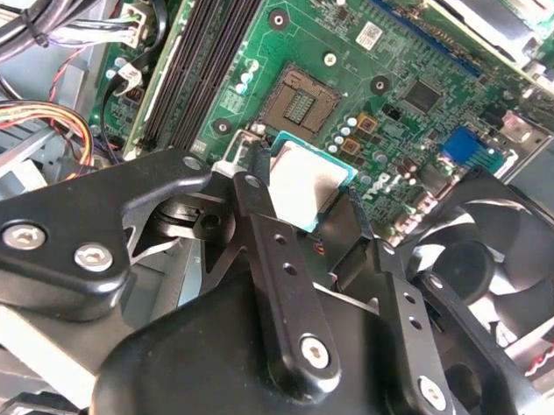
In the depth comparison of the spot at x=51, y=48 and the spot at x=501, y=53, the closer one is the spot at x=501, y=53.
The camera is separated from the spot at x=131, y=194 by 8.2 cm.
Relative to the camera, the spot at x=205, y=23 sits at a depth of 19.5 cm.
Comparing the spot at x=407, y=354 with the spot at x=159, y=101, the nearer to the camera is the spot at x=407, y=354.
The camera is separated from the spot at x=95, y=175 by 8.2 cm.
